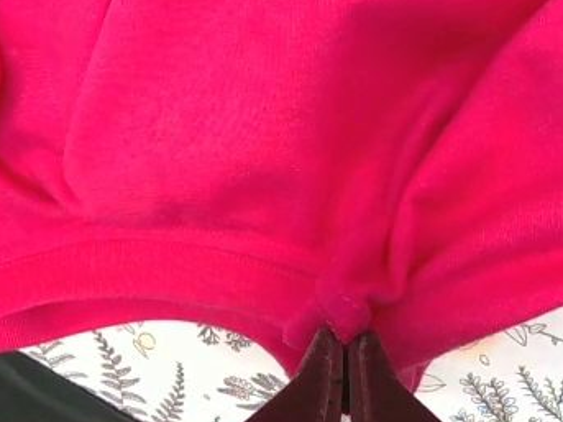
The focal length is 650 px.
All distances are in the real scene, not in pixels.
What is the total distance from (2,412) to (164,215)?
0.566 ft

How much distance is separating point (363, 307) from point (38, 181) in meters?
0.121

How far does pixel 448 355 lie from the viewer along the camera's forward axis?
0.760 ft

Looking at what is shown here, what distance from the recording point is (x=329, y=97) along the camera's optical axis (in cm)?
16.2

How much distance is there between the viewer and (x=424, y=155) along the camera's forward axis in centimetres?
16.4

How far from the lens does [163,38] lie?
0.558 ft

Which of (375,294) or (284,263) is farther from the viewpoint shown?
(284,263)

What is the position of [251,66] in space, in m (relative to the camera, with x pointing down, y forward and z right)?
(-0.035, 0.163, -0.007)

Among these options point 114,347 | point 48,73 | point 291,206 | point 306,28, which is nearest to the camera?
point 306,28

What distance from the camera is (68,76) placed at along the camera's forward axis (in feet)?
0.642

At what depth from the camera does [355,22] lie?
15.2 cm

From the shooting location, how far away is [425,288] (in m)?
0.158

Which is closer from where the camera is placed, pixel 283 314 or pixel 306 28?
pixel 306 28

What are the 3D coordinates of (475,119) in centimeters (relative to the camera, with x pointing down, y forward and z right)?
(-2.2, 15.4, 4.7)

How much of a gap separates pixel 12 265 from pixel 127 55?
0.094 meters

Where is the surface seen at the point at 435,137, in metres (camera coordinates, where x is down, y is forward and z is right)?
(-0.019, 0.164, 0.040)

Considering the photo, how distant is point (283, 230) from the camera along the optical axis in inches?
7.25

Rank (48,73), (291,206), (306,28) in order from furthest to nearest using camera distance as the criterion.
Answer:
(48,73)
(291,206)
(306,28)

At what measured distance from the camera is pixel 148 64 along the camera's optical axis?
0.568ft

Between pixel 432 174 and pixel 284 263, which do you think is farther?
pixel 284 263

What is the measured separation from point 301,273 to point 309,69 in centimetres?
5.8

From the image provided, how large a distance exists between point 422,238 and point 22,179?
0.440 ft
